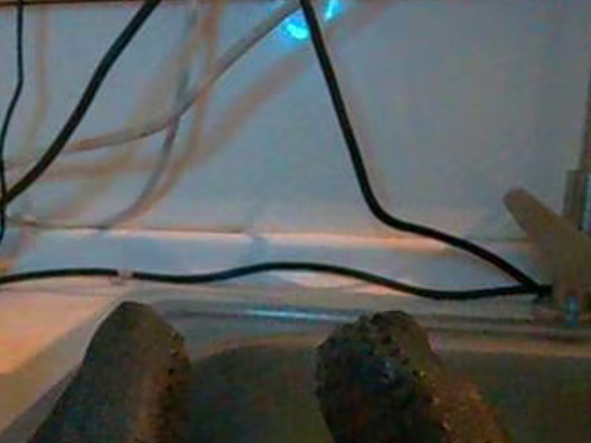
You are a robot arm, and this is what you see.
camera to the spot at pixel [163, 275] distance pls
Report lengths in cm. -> 49.1 cm
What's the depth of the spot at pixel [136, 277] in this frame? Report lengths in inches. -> 19.2 in
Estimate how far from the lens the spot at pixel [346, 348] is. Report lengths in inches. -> 3.8 in
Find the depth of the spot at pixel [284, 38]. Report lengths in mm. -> 476 mm
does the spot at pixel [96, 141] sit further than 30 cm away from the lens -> yes
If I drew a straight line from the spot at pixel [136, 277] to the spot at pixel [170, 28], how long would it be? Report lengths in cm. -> 16.7 cm
